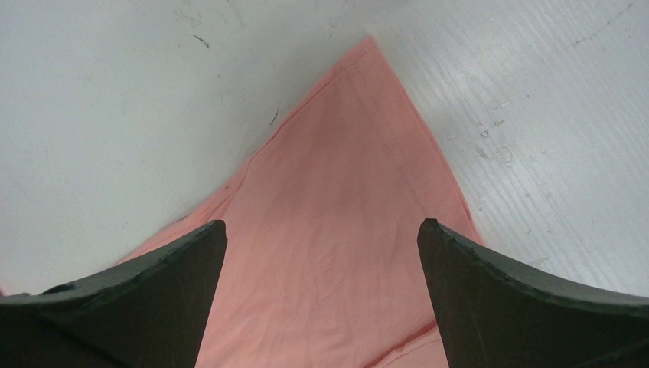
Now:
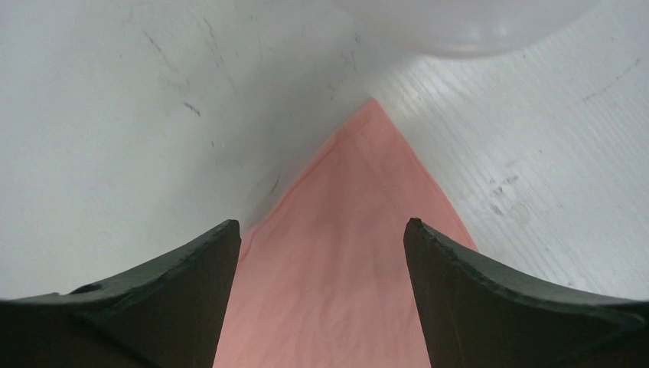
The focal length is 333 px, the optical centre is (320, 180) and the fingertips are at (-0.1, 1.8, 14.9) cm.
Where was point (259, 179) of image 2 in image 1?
[259, 112]
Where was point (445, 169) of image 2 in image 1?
[434, 108]
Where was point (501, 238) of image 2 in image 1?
[485, 181]
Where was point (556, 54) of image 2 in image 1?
out of view
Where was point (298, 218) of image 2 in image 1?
[292, 149]
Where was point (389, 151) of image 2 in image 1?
[380, 87]
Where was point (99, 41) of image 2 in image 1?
out of view
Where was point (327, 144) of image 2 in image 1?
[323, 78]
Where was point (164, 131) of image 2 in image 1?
[175, 62]
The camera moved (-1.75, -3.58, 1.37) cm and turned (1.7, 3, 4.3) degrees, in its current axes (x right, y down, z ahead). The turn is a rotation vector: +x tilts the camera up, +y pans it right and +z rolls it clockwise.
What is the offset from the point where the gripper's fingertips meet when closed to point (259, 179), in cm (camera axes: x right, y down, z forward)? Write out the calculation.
Match in image 1: (259, 112)
Lens distortion: small
Without the rotation = (259, 112) rotated by (-1.7, -3, -4.3) degrees = (237, 127)
Shift in y = 127 - 179 = -52 px
Pixels from centre = 127 - 180 = -53 px
Depth = (focal length · move down - pixels from centre · move ahead) / shift = (333 · (-3.58) - (-53) · 1.37) / (-52) = (-1192.14 - (-72.61)) / (-52) = -1119.53 / (-52) = 21.5 cm
Right of the camera = (x - centre x) · depth / focal length = (259 - 320) · 21.5 / 333 = -3.9 cm
Down from the camera = (y - centre y) · depth / focal length = (179 - 180) · 21.5 / 333 = -0.1 cm
From the fingertips = (right, down, depth) - fingertips = (-3.9, -0.1, 21.5) - (-0.1, 1.8, 14.9) = (-3.8, -1.9, 6.6) cm
Between the fingers? no
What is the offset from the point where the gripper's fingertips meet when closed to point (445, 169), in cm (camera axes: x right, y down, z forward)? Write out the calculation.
Match in image 1: (434, 108)
Lens distortion: small
Without the rotation = (434, 108) rotated by (-1.7, -3, -4.3) degrees = (409, 112)
Shift in y = 112 - 169 = -57 px
Pixels from centre = 112 - 180 = -68 px
Depth = (focal length · move down - pixels from centre · move ahead) / shift = (333 · (-3.58) - (-68) · 1.37) / (-57) = (-1192.14 - (-93.16)) / (-57) = -1098.98 / (-57) = 19.3 cm
Right of the camera = (x - centre x) · depth / focal length = (445 - 320) · 19.3 / 333 = 7.2 cm
Down from the camera = (y - centre y) · depth / focal length = (169 - 180) · 19.3 / 333 = -0.6 cm
From the fingertips = (right, down, depth) - fingertips = (7.2, -0.6, 19.3) - (-0.1, 1.8, 14.9) = (7.3, -2.4, 4.4) cm
Between the fingers? no
